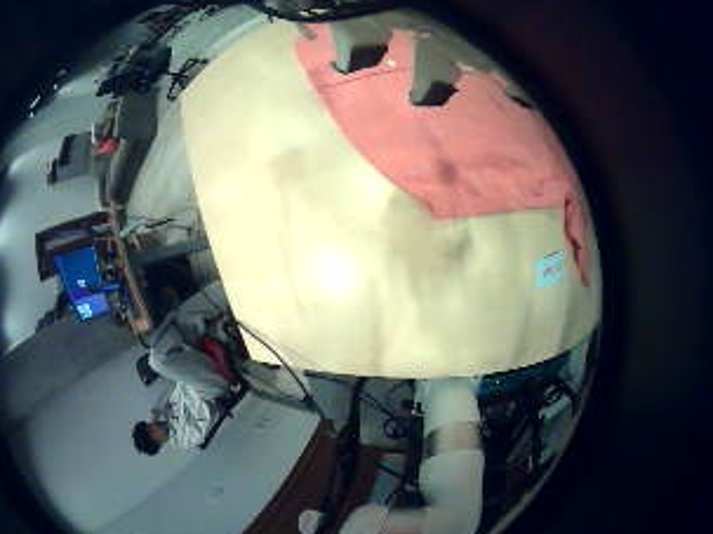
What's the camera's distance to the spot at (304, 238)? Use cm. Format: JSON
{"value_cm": 25.2}
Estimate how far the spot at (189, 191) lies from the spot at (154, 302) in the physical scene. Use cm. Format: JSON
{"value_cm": 109.8}
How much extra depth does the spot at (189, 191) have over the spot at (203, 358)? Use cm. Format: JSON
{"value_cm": 49.7}
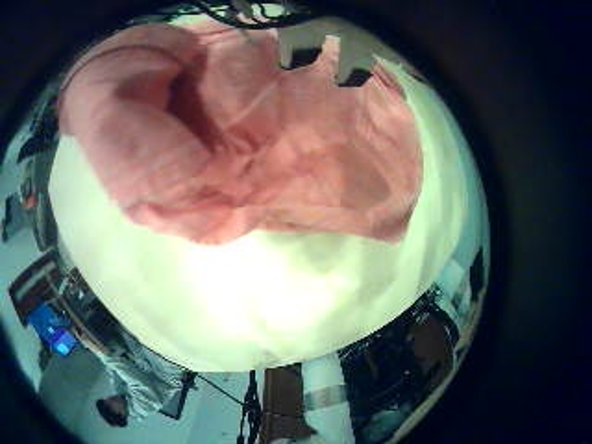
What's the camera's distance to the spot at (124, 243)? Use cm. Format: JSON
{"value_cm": 15.8}
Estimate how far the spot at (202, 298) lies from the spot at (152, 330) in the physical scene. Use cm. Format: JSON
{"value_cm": 20.2}
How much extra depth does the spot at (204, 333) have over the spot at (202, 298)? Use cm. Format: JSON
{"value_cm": 3.8}
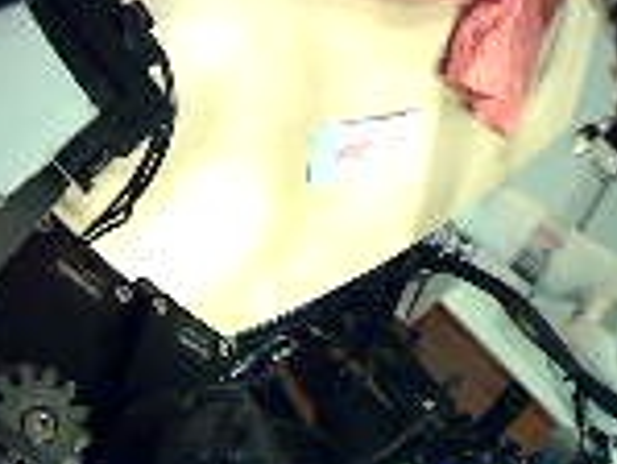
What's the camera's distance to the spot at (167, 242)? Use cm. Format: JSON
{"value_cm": 15.3}
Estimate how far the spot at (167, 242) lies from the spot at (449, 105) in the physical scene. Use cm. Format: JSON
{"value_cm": 21.1}
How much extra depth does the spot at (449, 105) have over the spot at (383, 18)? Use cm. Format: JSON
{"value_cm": 8.4}
